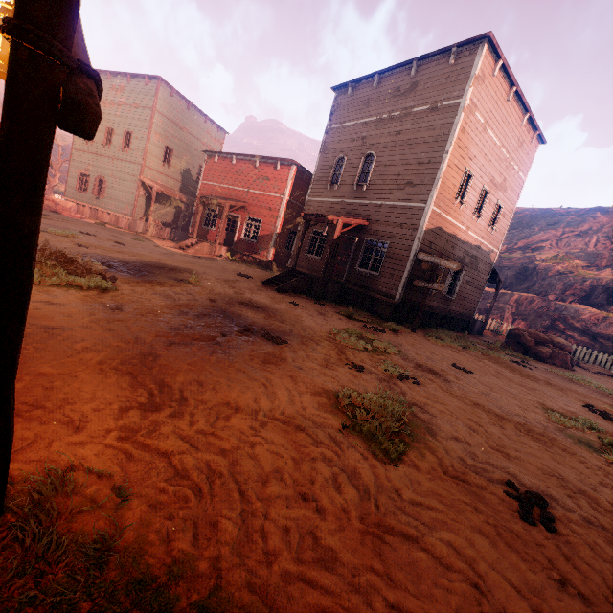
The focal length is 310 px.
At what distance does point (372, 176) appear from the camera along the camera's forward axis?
14.5 m

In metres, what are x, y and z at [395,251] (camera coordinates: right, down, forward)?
(3.79, -2.36, 13.11)

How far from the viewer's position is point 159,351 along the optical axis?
4148 millimetres

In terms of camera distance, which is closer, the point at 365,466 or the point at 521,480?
the point at 365,466

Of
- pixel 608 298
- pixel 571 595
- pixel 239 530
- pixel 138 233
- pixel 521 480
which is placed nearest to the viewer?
pixel 239 530

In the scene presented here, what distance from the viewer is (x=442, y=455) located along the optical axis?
3600mm

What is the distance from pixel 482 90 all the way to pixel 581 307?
19450 mm

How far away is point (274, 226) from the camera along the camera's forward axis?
19.5 meters

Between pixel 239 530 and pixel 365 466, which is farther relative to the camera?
pixel 365 466

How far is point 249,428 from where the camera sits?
304cm

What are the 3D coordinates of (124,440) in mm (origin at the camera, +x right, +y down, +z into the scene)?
(-1453, 1064, 2441)

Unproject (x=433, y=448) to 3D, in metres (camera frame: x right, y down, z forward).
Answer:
(1.53, 1.72, 3.70)

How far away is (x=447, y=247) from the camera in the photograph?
13.9 metres

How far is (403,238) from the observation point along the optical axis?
42.2ft

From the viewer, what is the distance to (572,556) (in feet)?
8.37

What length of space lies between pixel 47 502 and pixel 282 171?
19.9m

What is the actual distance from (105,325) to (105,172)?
84.9 ft

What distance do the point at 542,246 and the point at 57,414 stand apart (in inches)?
1929

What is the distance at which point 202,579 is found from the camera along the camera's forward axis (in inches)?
64.0

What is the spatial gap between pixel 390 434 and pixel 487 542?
1.41 meters

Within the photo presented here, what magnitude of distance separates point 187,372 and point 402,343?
745 cm

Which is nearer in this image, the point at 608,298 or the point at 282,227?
the point at 282,227

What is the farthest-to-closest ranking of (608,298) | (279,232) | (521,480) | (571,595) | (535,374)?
(608,298)
(279,232)
(535,374)
(521,480)
(571,595)
